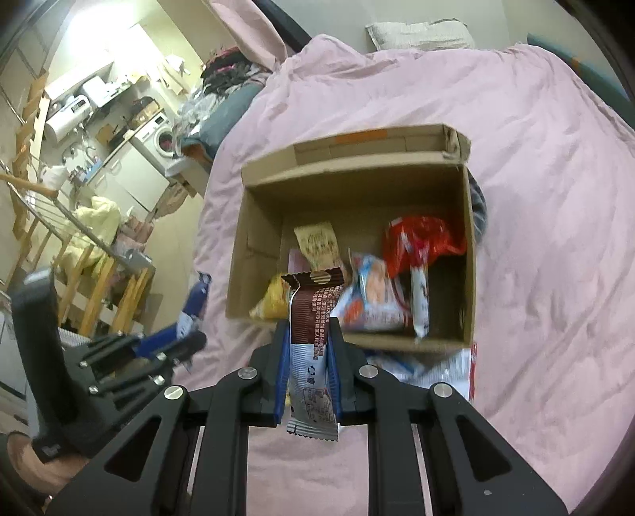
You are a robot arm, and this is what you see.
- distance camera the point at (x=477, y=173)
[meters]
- Approx. 0.33 m
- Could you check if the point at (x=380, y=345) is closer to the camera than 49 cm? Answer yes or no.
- Yes
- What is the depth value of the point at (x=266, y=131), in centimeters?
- Approx. 58 cm
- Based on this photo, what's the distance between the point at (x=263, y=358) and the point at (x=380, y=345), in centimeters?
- Approx. 15 cm
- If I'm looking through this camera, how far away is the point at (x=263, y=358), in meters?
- Approx. 0.09 m
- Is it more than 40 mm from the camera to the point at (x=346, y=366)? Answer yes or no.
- Yes
